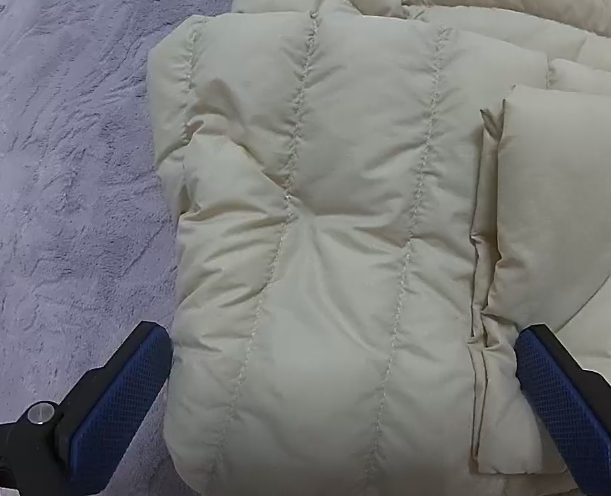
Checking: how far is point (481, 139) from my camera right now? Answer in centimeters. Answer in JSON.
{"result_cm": 11.3}
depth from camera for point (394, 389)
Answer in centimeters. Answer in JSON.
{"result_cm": 10.6}
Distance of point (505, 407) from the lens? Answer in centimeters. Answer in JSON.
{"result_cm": 9.7}
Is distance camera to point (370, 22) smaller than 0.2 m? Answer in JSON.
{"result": true}
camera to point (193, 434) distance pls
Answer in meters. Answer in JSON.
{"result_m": 0.108}
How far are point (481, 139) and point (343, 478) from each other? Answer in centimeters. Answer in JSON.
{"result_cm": 10.7}
